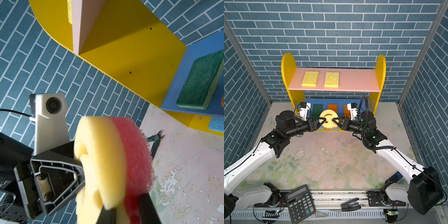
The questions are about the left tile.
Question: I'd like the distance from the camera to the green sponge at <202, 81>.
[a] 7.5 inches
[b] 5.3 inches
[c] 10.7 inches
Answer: c

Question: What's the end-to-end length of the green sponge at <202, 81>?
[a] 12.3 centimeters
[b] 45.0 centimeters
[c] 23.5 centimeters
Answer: a

